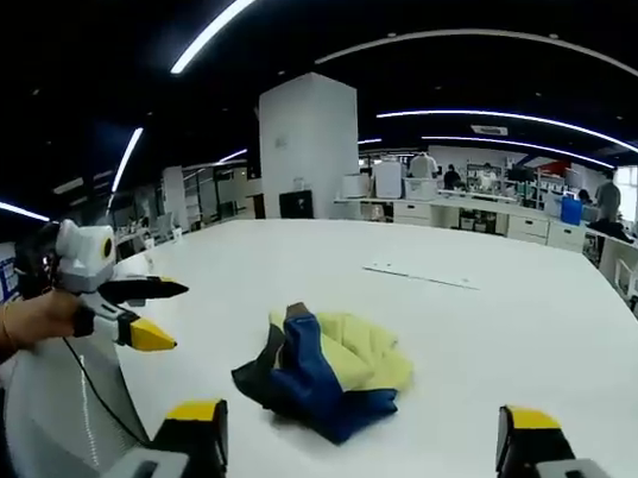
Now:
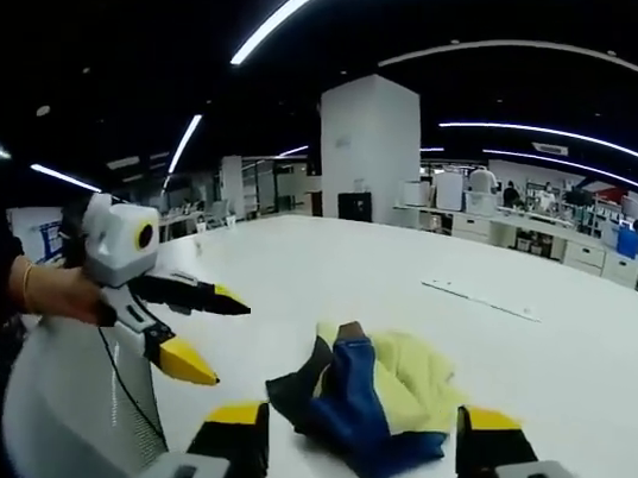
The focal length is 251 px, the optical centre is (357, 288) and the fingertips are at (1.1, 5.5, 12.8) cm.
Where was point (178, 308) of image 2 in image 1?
[136, 302]
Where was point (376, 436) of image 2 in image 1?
[330, 395]
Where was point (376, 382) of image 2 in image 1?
[323, 349]
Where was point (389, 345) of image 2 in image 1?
[333, 322]
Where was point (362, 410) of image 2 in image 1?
[314, 373]
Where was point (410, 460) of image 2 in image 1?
[367, 416]
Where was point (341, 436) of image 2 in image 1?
[300, 400]
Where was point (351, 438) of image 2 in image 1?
[308, 399]
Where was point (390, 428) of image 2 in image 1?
[341, 386]
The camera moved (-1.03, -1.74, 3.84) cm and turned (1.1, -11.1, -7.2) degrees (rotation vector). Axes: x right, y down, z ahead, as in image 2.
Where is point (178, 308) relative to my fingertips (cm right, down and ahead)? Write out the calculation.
In image 1: (136, 302)
Lens distortion: too large to triangulate
Depth by eye: about 21.1 cm
Right of the camera: about -18.6 cm
Down from the camera: about 2.0 cm
Offset = (right, down, depth) - fingertips = (-18.6, 2.0, 21.1) - (1.1, 5.5, 12.8) = (-19.7, -3.5, 8.3) cm
If I closed now, would that point be between the fingertips? no
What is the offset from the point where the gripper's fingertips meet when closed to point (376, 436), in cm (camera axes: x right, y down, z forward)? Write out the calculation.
In image 1: (330, 395)
Lens distortion: too large to triangulate
Depth by eye: about 17.0 cm
Right of the camera: about 1.4 cm
Down from the camera: about 11.5 cm
Offset = (right, down, depth) - fingertips = (1.4, 11.5, 17.0) - (1.1, 5.5, 12.8) = (0.3, 6.0, 4.2) cm
If I closed now, would that point be between the fingertips? no
